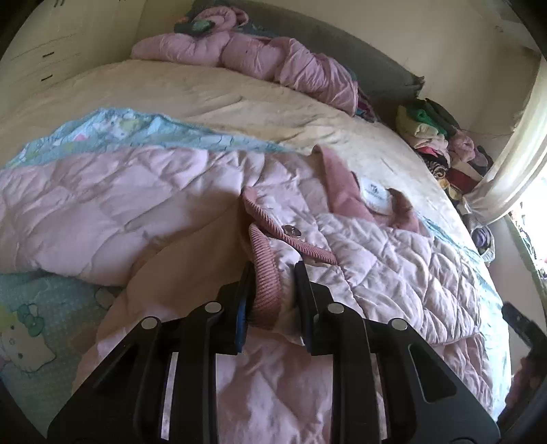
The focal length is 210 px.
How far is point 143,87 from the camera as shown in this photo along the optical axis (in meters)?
0.470

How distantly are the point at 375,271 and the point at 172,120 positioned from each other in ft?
1.304

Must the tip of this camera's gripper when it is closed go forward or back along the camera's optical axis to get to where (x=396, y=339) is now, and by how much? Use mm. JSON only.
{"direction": "back", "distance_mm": 74}

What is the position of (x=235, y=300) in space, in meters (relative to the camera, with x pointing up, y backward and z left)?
(-0.035, -0.083, 0.016)

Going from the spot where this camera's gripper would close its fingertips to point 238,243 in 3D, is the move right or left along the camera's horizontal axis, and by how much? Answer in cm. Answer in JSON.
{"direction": "left", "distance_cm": 2.9}

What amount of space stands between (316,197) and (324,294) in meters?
0.187

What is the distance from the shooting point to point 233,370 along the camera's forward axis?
109 millimetres

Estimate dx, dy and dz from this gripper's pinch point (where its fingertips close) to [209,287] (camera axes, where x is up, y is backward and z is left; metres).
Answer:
(-0.016, -0.012, 0.046)

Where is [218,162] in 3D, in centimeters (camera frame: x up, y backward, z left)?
(6.6, -24.1, 6.6)

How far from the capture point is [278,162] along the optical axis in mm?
279

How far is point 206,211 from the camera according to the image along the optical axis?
0.604 ft

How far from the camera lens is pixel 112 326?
0.095 m

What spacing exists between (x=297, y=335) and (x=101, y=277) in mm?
140

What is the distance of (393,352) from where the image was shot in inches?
2.09

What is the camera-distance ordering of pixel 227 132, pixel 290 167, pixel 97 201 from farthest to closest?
pixel 227 132
pixel 290 167
pixel 97 201

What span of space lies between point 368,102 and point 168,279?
144.0 cm

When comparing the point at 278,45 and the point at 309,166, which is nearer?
the point at 309,166

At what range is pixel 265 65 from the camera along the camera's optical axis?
89.5 cm

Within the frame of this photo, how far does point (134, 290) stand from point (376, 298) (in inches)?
7.05

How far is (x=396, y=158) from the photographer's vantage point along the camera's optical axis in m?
0.776

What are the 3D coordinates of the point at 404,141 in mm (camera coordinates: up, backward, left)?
(556, -1245, -955)

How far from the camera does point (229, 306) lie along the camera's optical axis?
0.261ft

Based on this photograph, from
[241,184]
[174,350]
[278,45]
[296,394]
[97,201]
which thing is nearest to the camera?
[174,350]

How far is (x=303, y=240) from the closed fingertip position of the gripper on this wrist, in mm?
53

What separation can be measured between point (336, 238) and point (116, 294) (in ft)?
0.662

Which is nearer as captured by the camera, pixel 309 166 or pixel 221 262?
pixel 221 262

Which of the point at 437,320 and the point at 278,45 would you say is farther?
the point at 278,45
